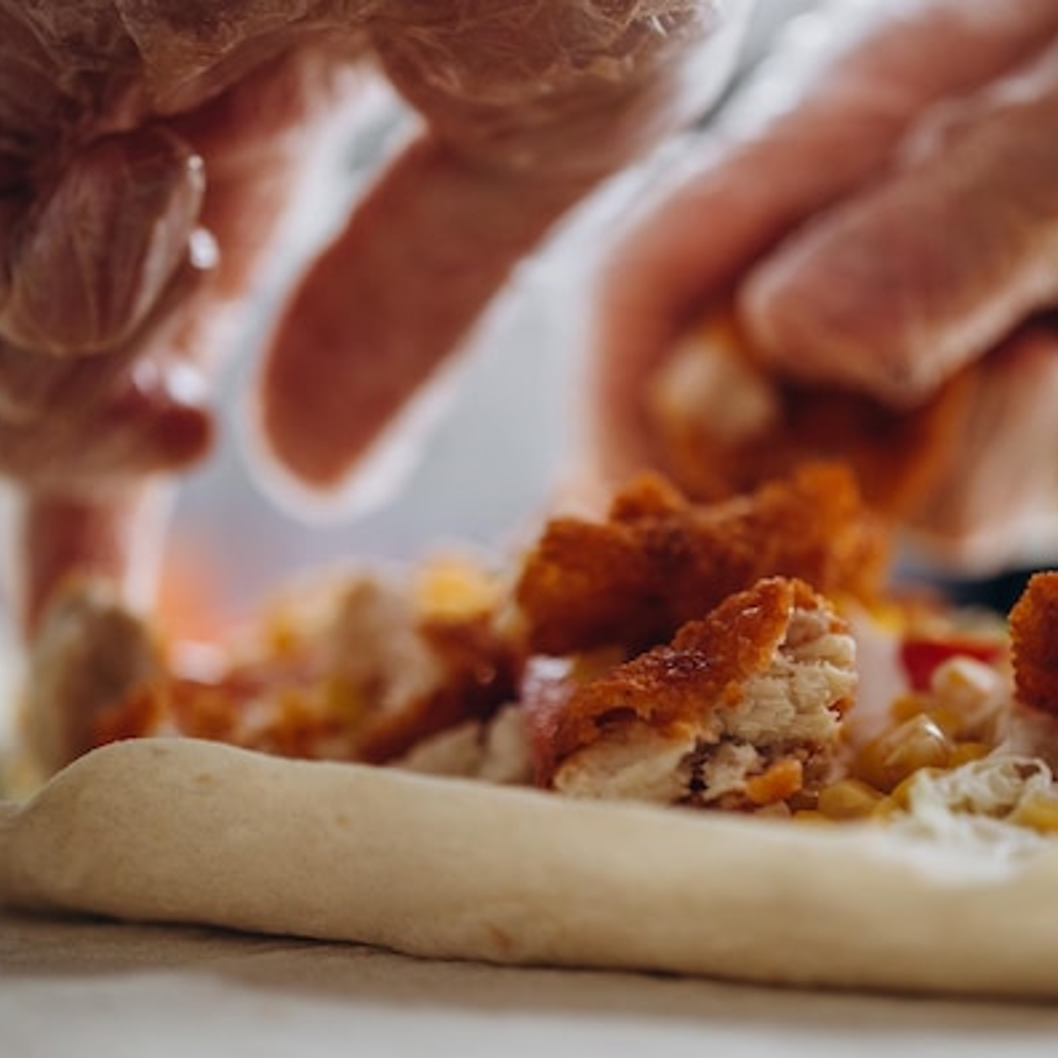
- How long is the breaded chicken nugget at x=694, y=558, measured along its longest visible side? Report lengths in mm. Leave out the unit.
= 45
